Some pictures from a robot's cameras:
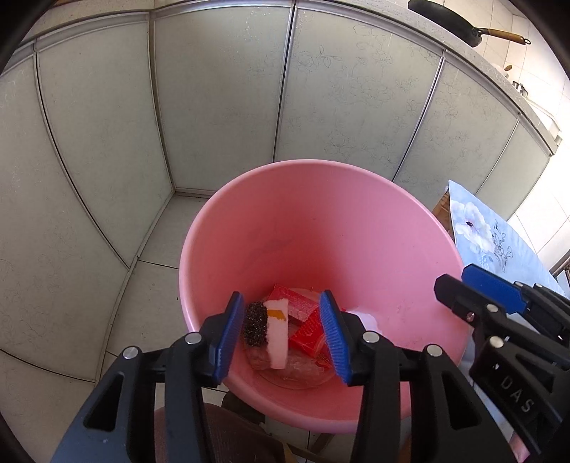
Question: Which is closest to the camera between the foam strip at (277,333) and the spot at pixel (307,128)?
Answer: The foam strip at (277,333).

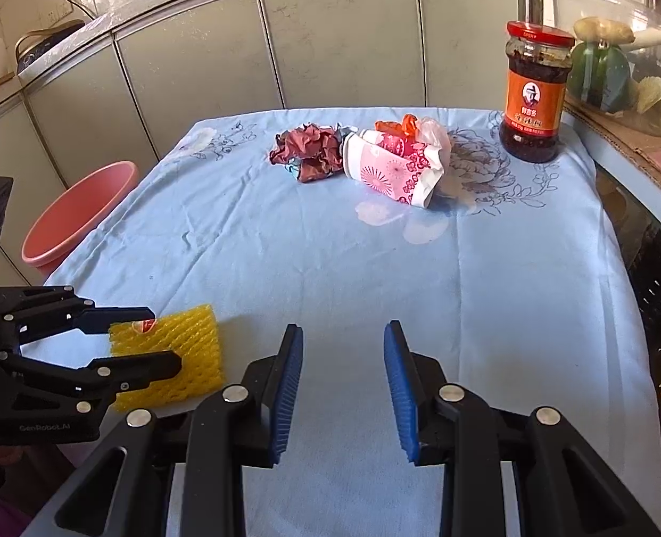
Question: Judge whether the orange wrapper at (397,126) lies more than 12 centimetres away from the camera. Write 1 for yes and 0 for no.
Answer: 1

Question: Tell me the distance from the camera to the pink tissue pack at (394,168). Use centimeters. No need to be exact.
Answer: About 24 centimetres.

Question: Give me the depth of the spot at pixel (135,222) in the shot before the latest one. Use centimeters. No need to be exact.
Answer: About 55 centimetres.

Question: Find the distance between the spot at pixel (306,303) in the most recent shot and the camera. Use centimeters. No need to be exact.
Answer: About 21 centimetres.

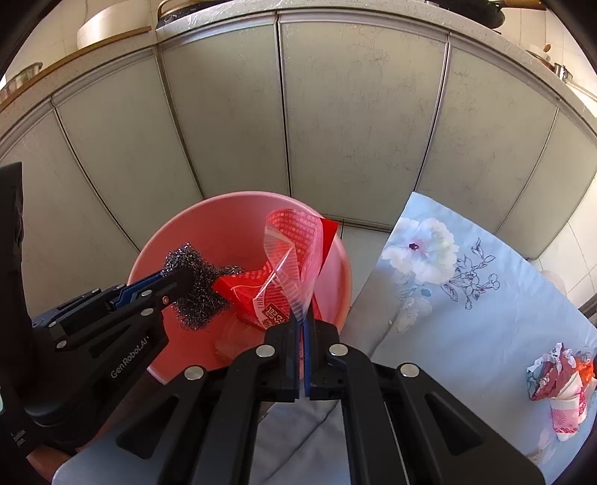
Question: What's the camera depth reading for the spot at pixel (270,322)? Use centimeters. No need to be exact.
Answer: About 13 centimetres.

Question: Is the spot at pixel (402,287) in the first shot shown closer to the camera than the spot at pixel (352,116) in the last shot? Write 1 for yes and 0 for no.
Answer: 1

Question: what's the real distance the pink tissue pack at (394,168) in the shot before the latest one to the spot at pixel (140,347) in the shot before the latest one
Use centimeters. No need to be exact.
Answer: About 22 centimetres.

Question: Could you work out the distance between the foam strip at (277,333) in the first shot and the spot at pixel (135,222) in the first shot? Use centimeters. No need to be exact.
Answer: About 55 centimetres.

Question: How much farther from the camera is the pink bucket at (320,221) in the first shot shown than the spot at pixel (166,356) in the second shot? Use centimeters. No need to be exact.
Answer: 9 centimetres.

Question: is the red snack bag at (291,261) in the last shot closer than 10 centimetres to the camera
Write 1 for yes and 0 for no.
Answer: 0

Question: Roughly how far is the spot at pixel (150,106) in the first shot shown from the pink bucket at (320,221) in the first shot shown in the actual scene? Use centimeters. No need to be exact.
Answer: About 61 centimetres.

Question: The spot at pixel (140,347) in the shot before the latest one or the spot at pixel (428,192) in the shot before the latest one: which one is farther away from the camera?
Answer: The spot at pixel (428,192) in the shot before the latest one.

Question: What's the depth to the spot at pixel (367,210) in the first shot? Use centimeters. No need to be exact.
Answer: About 23 centimetres.

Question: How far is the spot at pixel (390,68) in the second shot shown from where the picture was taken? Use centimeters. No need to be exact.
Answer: About 74 centimetres.

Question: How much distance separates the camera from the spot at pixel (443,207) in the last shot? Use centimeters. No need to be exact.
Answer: About 23 centimetres.

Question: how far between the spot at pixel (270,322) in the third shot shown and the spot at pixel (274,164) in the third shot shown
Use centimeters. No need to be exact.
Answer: About 63 centimetres.

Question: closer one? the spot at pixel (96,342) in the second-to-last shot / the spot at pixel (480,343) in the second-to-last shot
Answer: The spot at pixel (480,343) in the second-to-last shot.

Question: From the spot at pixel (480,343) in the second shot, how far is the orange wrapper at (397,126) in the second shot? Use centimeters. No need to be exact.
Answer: About 20 centimetres.

